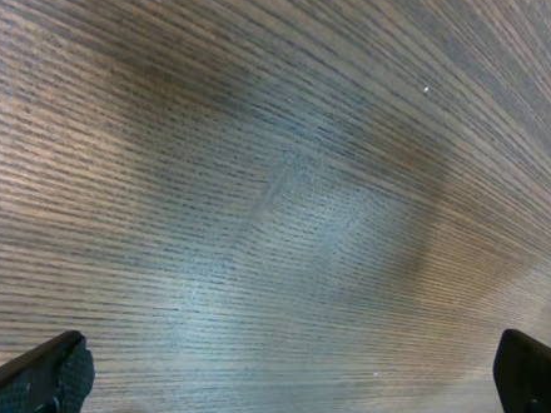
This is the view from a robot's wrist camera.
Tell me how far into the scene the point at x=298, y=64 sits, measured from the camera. 106 mm.
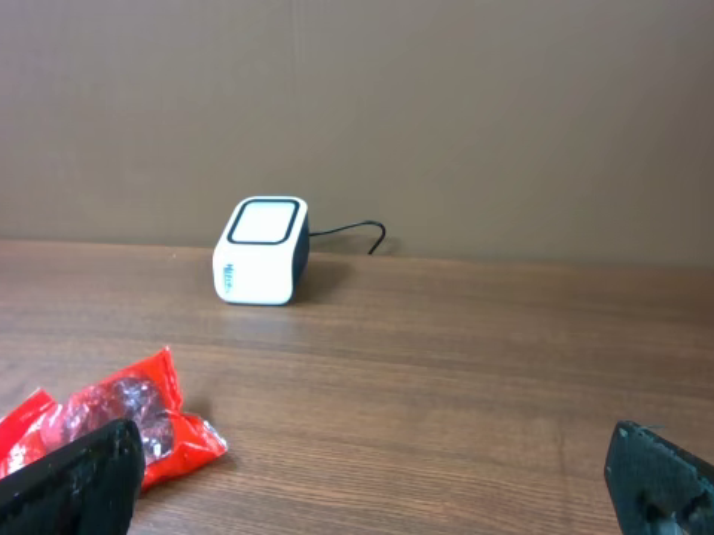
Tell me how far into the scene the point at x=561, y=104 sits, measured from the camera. 526 mm.
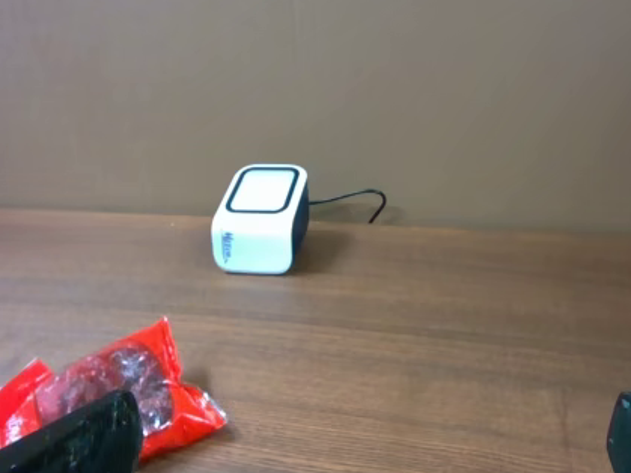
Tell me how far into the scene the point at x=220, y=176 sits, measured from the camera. 687 mm.
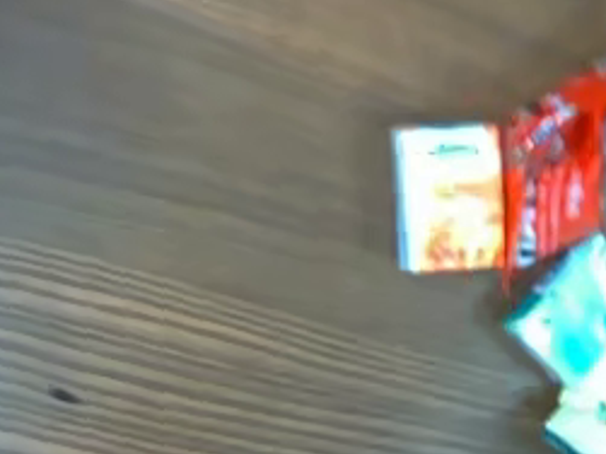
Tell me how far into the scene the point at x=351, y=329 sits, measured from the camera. 415 mm.
